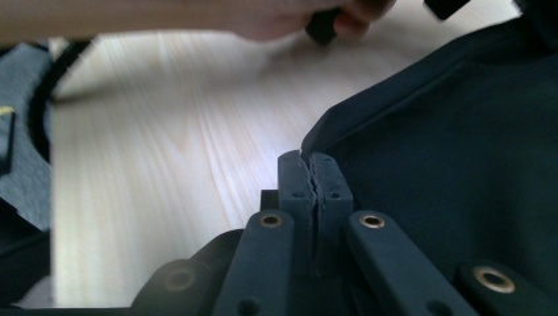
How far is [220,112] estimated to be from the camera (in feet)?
0.57

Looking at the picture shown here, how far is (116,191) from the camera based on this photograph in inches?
5.95

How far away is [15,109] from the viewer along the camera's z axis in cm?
112.0

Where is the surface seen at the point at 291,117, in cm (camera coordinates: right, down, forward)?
(0.8, -2.3, 16.9)

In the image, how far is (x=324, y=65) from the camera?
190 mm

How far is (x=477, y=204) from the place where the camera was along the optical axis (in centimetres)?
10.0

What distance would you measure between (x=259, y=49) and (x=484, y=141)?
0.15 m

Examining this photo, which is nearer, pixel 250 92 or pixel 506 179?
pixel 506 179

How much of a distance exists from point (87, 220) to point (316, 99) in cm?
14.1

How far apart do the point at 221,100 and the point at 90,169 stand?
85 mm

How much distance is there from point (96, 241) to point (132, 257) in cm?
2.2

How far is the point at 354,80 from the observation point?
0.592 ft

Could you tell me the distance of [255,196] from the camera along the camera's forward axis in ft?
0.47

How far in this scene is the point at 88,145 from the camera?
0.555 ft

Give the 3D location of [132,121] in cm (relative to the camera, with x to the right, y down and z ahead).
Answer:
(-9.0, -2.2, 17.6)

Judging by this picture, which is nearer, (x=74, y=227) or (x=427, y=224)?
(x=427, y=224)

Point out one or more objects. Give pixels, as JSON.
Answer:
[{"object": "black garment", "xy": [461, 163]}]

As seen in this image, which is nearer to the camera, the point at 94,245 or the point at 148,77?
the point at 94,245
